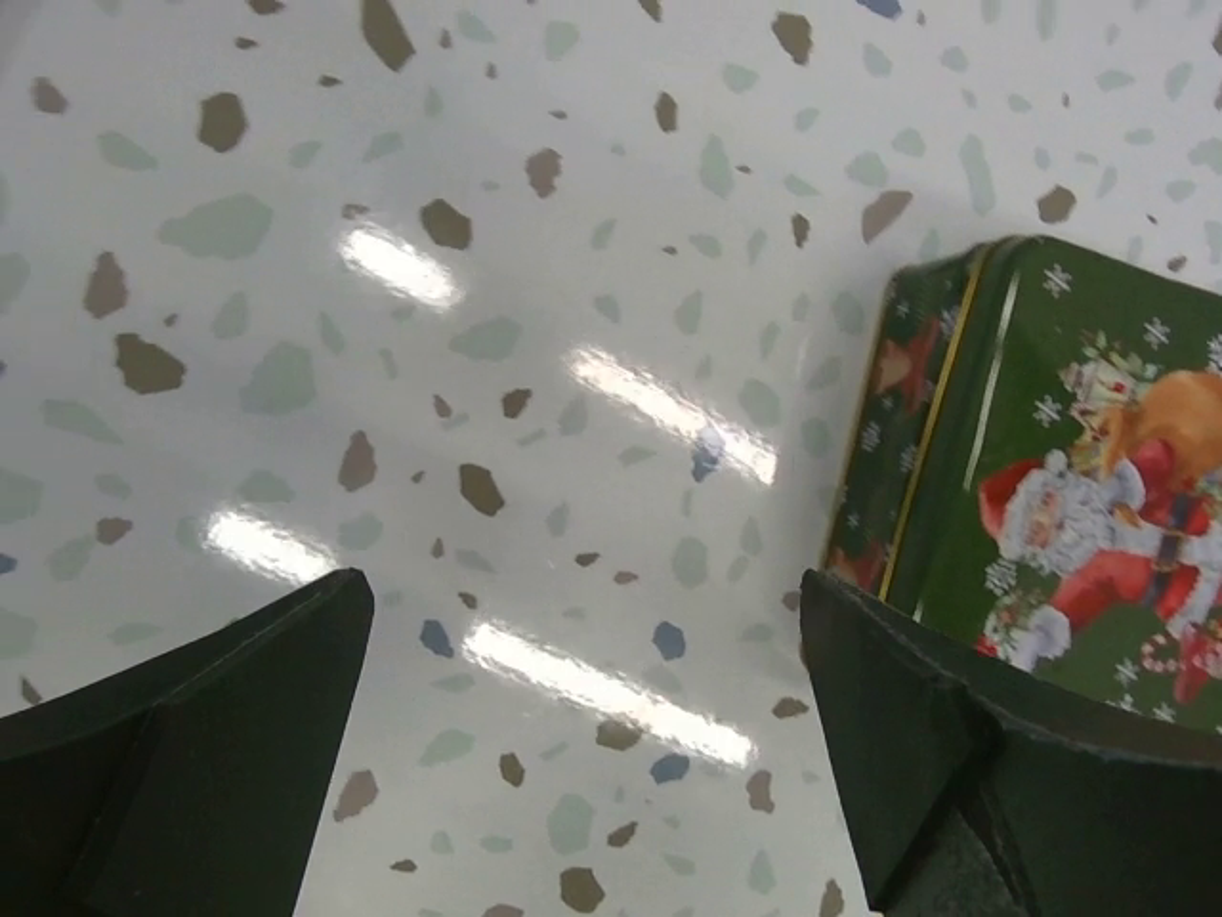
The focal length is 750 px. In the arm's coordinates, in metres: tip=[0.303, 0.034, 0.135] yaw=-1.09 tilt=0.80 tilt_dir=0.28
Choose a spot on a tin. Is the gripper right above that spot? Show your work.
Tin: at (1070, 480)
Going straight down, the gripper lands at: (526, 510)
Gap right in the picture: about 0.168 m
Gap up in the picture: about 0.014 m
Picture right, in the arm's axes = (cos(yaw), sin(yaw)) = (cos(-1.09), sin(-1.09)) = (0.462, -0.887)
Picture up, in the arm's axes = (-sin(yaw), cos(yaw)) = (0.887, 0.462)
Move = gap right * picture right + gap up * picture up = 0.168 * (0.462, -0.887) + 0.014 * (0.887, 0.462) = (0.090, -0.143) m
New position = tip + move = (0.303, 0.034) + (0.090, -0.143) = (0.393, -0.109) m
Distance to move = sqrt(0.090^2 + (-0.143)^2) = 0.169 m
Lined up (within 0.02 m)? 0.169 >= 0.02, so no
